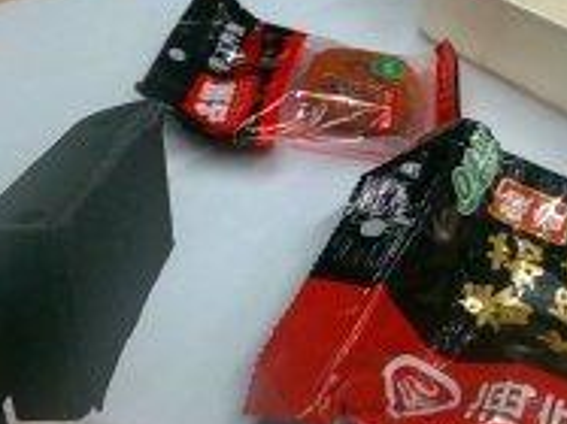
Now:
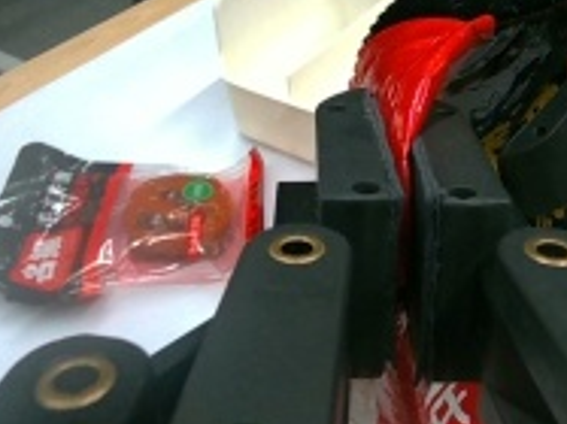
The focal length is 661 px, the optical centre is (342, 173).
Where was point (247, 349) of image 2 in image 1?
on the gripper
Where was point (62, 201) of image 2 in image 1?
[234, 51]
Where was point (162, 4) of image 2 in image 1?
out of view
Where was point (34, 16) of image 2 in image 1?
out of view
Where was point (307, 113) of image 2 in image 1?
[529, 17]
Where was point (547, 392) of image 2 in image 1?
on the gripper
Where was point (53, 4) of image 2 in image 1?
out of view
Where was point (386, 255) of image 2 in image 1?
on the gripper
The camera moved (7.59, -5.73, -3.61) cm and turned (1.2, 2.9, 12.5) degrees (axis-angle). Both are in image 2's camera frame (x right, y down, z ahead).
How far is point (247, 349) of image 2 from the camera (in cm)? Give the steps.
Match in image 1: it moves with the camera, so can't triangulate
Depth by eye ≈ 6.0 cm
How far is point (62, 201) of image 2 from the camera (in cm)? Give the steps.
Match in image 1: (234, 51)
Lens distortion: small
Without the rotation = (234, 51) rotated by (-1.2, -2.9, -12.5) degrees = (177, 94)
Parallax in x = 177 − 62 = 115 px
Pixels from centre = 177 − 342 = -165 px
Depth = (focal length × move right − pixels from centre × move ahead) / parallax = (661 × 7.59 − (-165) × (-3.61)) / 115 = (5016.99 − 595.65) / 115 = 4421.34 / 115 = 38.4 cm
